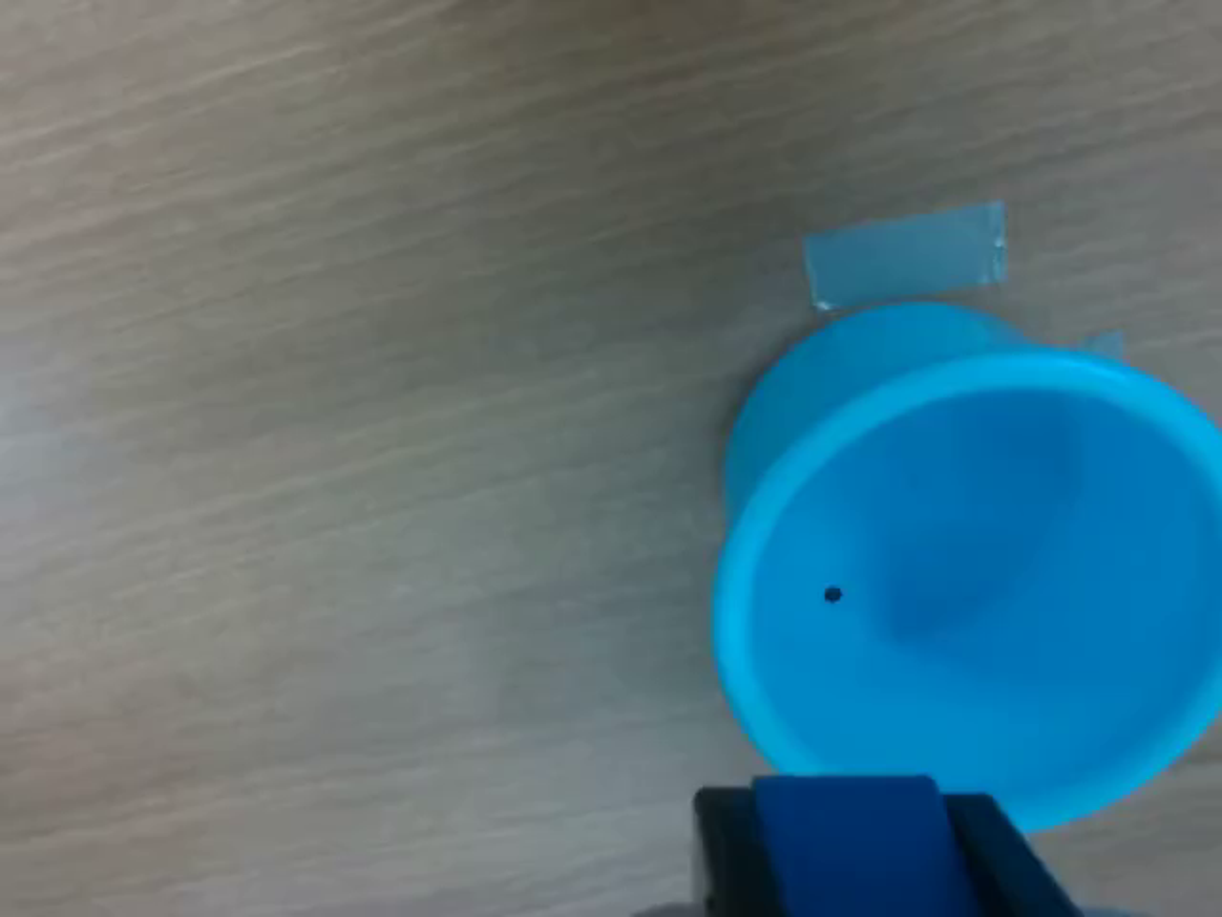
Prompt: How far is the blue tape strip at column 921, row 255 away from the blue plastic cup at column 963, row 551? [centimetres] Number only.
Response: 7.3

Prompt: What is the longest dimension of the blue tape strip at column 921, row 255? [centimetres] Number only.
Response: 4.4

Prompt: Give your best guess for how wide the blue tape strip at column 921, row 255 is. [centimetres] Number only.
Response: 1.8

